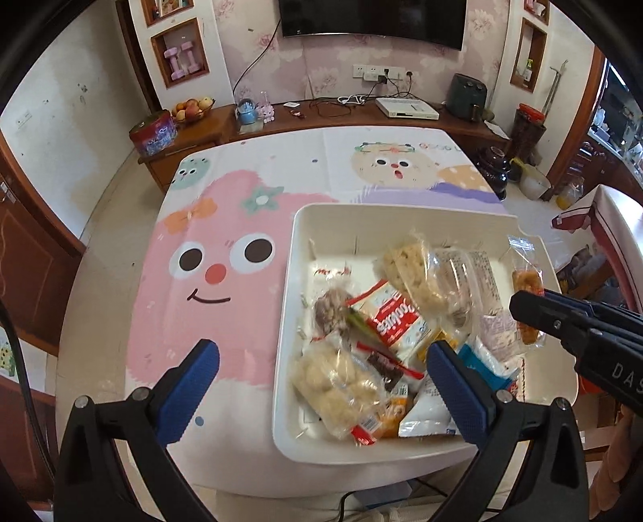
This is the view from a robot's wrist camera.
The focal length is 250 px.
Assess if pixel <156, 453> is at a larger distance from the camera than pixel <437, 359>.
A) Yes
B) No
Answer:
B) No
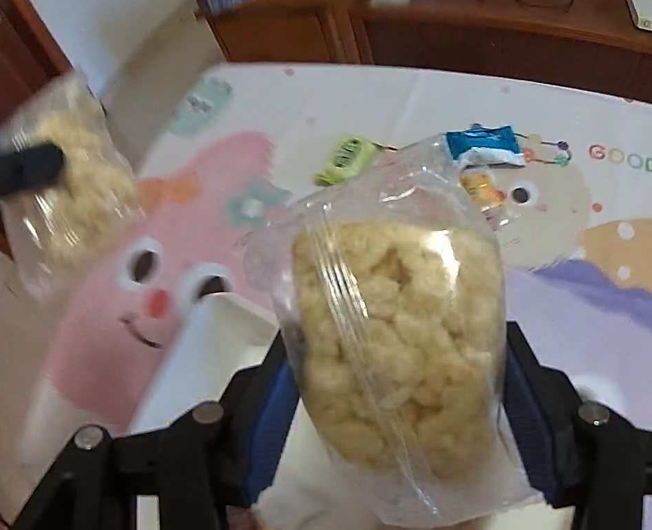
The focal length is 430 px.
Assess if pixel <614, 168> is at a larger distance from the camera than pixel <237, 89>.
A) No
B) Yes
Answer:
A) No
